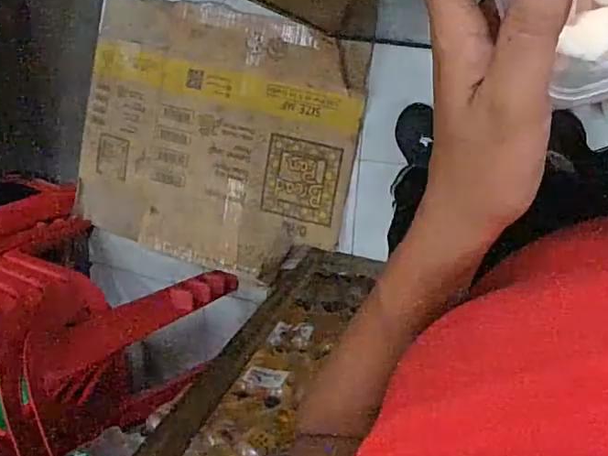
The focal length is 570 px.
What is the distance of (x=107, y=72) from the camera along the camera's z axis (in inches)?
55.98

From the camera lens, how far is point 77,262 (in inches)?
62.62

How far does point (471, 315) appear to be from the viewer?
0.223 m

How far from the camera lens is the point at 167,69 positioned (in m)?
1.389

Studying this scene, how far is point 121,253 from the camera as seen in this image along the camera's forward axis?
1.552 metres

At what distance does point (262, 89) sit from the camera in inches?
52.21

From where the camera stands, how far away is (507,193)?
0.193 metres
